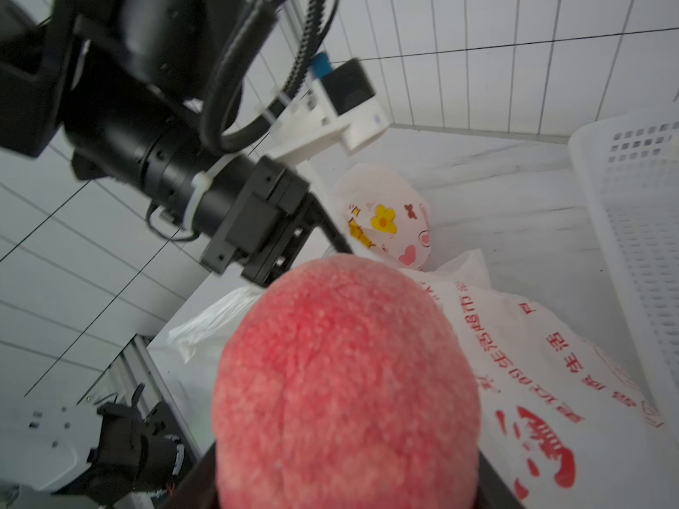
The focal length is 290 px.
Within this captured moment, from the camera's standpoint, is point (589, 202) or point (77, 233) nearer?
point (589, 202)

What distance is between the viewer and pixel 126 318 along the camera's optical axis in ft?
1.965

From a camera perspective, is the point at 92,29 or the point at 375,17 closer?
the point at 92,29

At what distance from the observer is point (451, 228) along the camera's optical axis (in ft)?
1.539

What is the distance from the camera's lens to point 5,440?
0.271 metres

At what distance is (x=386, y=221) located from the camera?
39.1 cm

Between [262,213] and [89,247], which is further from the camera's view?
[89,247]

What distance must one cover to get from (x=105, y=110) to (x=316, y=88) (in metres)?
0.127

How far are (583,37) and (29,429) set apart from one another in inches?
31.14

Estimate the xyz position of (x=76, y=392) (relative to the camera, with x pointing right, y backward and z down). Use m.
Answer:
(-0.533, -0.583, 0.262)

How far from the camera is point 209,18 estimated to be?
0.502ft

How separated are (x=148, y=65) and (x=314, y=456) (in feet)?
0.633

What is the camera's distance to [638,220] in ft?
1.185

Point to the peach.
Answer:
[345, 382]

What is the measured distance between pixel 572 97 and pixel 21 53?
62.4cm

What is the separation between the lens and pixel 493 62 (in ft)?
1.580

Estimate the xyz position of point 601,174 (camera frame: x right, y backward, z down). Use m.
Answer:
(0.341, -0.365, -0.097)

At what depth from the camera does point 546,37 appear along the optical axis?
1.368 ft
